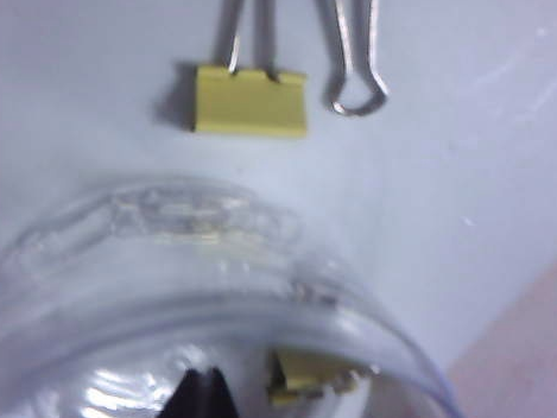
Question: You're looking through the wrist camera. How would you move to aim straight at the yellow clip located at 242,102? A rough figure will do.
Answer: right 1 cm / up 3 cm

Question: if the hand moves 3 cm straight ahead, does it still fall short of the yellow clip located at 242,102
Answer yes or no.
Answer: yes

